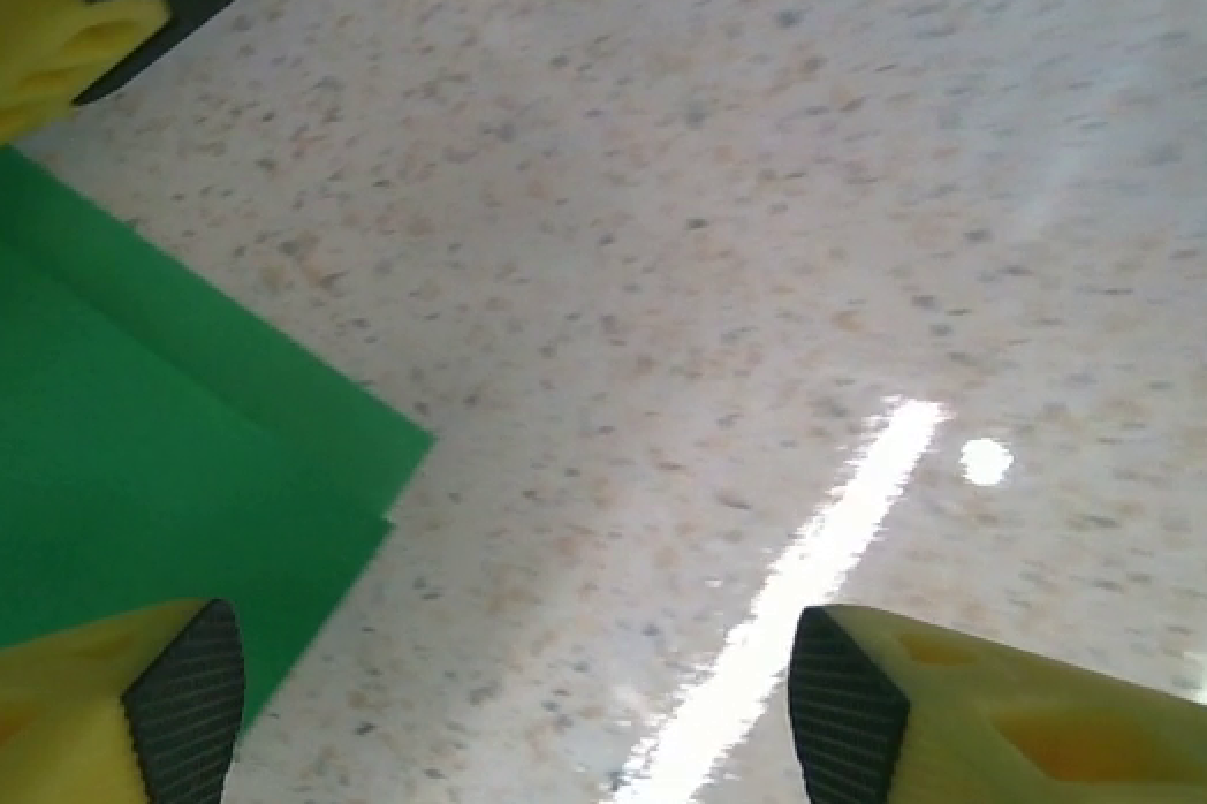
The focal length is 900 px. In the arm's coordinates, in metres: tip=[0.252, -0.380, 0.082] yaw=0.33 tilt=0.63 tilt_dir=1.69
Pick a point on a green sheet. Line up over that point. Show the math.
Green sheet: at (19, 448)
Spot straight below the gripper: (459, 564)
Error right in the image: about -0.073 m
Error up in the image: about 0.020 m
Image right, in the arm's axes = (cos(yaw), sin(yaw)) = (cos(0.33), sin(0.33)) = (0.946, 0.324)
Image up, in the arm's axes = (-sin(yaw), cos(yaw)) = (-0.324, 0.946)
Move = error right * image right + error up * image up = -0.073 * (0.946, 0.324) + 0.020 * (-0.324, 0.946) = (-0.076, -0.005) m
Target = tip + move = (0.252, -0.380) + (-0.076, -0.005) = (0.176, -0.385) m
Distance to move = sqrt((-0.076)^2 + (-0.005)^2) = 0.076 m
Lined up before the move (within 0.02 m)? 0.076 >= 0.02, so no
